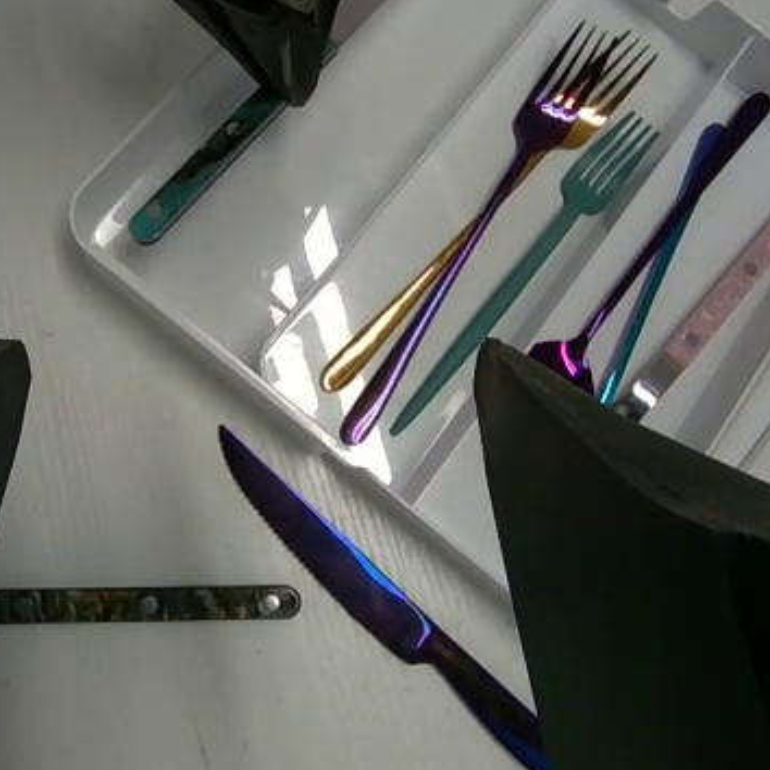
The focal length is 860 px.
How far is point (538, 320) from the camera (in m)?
0.365
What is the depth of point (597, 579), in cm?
9.4
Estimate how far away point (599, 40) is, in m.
0.395
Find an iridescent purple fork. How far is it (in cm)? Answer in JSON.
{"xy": [577, 88], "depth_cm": 39.3}
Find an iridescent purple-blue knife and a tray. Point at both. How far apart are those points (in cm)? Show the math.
Iridescent purple-blue knife: at (325, 551), depth: about 33.7 cm
Tray: at (325, 218), depth: about 37.0 cm
Gap in the image plane: about 13.3 cm
Depth gap = 37.0 - 33.7 = 3.3 cm
Straight-line distance = sqrt(gap in the image plane^2 + depth gap^2) = sqrt(13.3^2 + 3.3^2) = 13.7 cm
